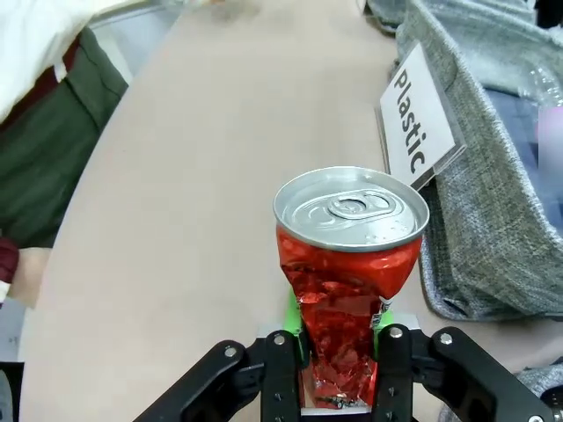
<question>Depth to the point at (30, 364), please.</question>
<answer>Looks like 7.3 inches.</answer>
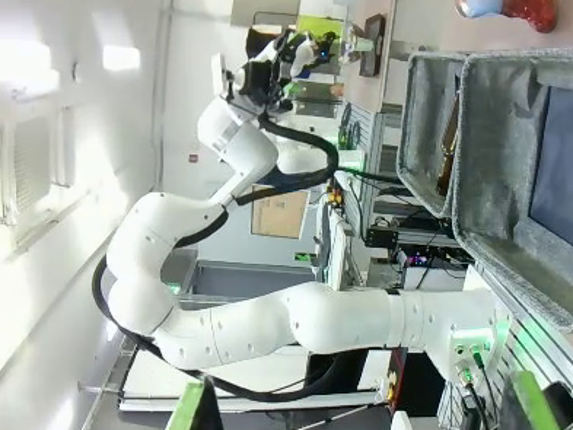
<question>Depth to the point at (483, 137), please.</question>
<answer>Looks like 23.6 inches.</answer>
